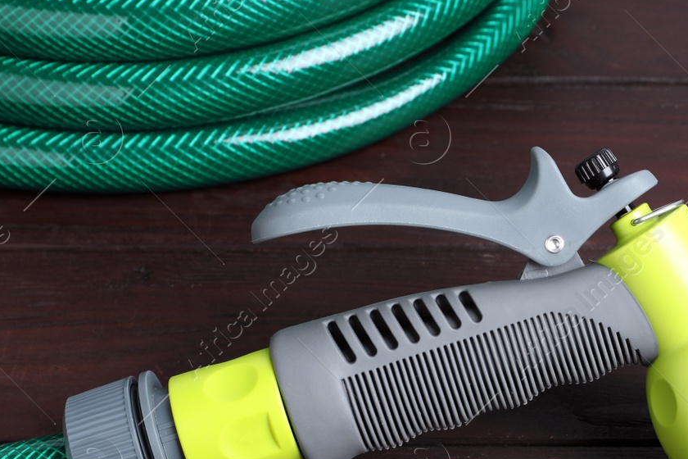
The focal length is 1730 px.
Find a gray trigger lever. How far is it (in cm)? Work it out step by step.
Position in the image: (495, 220)
Endpoints: (255, 220), (656, 181)
Size in pixels = sqrt((656 - 255)^2 + (220 - 181)^2) = 403 px
Physical size ≈ 10.4 cm
Distance from the camera = focal length * physical size / size in pixels = 1730 * 10.4 / 403 = 44.6 cm
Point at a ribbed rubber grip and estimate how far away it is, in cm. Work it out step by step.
Position in the image: (482, 375)
Endpoints: (355, 412), (623, 336)
Size in pixels = sqrt((623 - 355)^2 + (412 - 336)^2) = 279 px
Physical size ≈ 7.0 cm
Distance from the camera = focal length * physical size / size in pixels = 1730 * 7.0 / 279 = 43.4 cm
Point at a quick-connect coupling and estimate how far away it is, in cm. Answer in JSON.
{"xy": [126, 453], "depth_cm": 42.3}
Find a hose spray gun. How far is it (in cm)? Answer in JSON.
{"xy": [491, 358], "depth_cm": 43.4}
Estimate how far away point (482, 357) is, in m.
0.433
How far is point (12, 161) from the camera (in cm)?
53.4
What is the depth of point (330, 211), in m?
0.429
